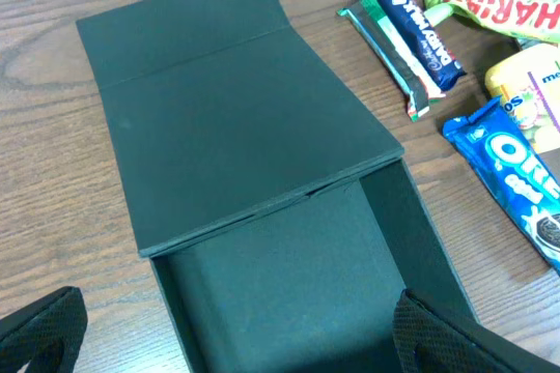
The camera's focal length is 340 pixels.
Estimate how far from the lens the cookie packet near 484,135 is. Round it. 12 inches
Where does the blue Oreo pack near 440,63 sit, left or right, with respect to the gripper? right
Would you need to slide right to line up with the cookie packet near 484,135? yes
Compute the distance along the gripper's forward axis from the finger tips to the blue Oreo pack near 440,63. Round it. 11 inches
